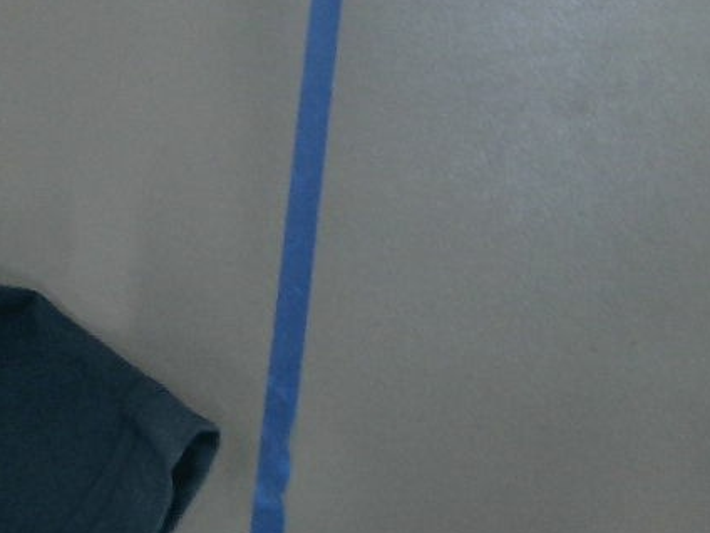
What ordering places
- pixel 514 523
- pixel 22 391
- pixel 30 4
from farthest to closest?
pixel 30 4, pixel 22 391, pixel 514 523

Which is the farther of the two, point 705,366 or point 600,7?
point 600,7

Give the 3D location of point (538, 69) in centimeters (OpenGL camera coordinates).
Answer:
(5.7, 6.1, -24.0)

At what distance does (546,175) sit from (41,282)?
0.525 feet

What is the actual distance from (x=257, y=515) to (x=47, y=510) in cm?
6.2

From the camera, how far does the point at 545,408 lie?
8.70 inches

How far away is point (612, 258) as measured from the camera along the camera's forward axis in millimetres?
227

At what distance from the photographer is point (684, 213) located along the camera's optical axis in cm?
22.7

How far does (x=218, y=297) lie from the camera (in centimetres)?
23.8

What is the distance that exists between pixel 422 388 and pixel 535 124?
87 millimetres

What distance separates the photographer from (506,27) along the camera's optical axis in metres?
0.24

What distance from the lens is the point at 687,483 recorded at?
213 millimetres

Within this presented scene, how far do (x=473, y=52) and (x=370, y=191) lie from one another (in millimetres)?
54

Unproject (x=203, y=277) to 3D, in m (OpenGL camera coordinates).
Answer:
(-0.047, -0.003, -0.240)

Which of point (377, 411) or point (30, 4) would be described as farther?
point (30, 4)

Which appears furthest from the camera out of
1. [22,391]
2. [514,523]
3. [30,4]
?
[30,4]

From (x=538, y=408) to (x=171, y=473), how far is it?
0.11 meters

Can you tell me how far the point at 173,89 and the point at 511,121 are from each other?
0.11 metres

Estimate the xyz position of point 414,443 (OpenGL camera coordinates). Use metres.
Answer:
(0.017, -0.051, -0.223)

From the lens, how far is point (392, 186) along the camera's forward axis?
23.9 cm

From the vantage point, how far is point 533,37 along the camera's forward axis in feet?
0.80

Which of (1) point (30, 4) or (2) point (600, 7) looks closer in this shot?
(2) point (600, 7)

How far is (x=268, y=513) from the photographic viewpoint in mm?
224
